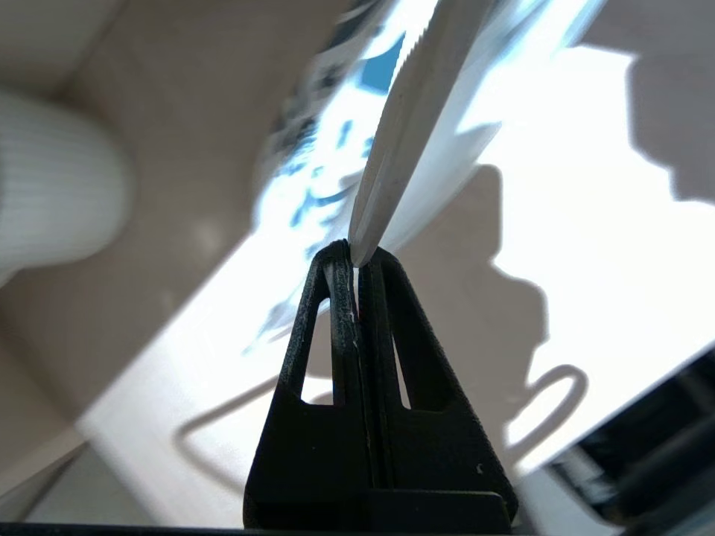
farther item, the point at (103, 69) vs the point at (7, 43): point at (103, 69)
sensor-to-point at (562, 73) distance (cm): 24
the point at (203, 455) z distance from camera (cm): 30
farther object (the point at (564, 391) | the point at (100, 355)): point at (100, 355)
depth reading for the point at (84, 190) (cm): 23
